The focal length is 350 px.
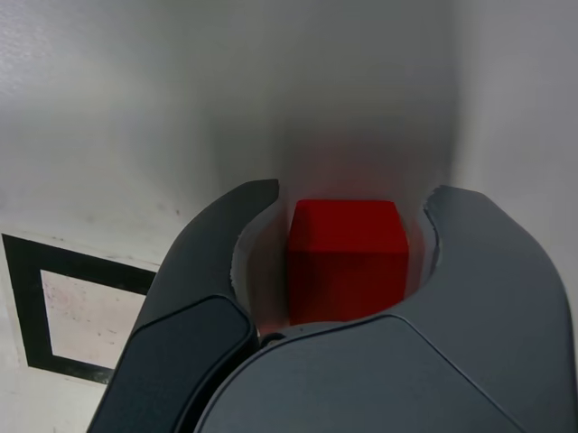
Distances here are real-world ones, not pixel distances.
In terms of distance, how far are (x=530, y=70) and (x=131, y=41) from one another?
142mm

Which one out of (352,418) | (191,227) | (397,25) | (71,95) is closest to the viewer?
(352,418)

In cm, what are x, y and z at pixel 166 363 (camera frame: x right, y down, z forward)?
(-2.2, 2.6, 6.3)

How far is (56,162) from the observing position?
15.4 cm

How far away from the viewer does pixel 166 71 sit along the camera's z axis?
0.430 feet

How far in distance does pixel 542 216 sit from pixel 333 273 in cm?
9.9

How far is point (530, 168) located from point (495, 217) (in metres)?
0.073

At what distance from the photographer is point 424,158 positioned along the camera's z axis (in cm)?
13.9

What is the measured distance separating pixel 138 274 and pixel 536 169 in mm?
186

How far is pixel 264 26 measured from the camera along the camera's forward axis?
0.121 meters

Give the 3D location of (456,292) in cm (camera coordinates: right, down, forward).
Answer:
(3.2, 1.4, 6.6)

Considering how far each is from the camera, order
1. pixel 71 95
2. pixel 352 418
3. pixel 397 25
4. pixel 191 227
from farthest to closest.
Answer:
pixel 71 95 → pixel 397 25 → pixel 191 227 → pixel 352 418

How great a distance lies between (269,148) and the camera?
0.142 meters

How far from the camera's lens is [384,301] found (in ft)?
0.379

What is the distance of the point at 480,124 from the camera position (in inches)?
5.14

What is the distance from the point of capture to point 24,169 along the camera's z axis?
15.7 cm

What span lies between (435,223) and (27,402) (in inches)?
11.94

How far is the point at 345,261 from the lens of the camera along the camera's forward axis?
113mm

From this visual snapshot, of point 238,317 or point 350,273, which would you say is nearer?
point 238,317

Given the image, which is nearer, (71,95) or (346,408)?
(346,408)

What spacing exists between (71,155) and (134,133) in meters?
0.032

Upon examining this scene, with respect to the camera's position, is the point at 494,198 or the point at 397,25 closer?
the point at 397,25

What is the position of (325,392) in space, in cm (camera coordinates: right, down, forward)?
(0.6, 2.7, 5.3)
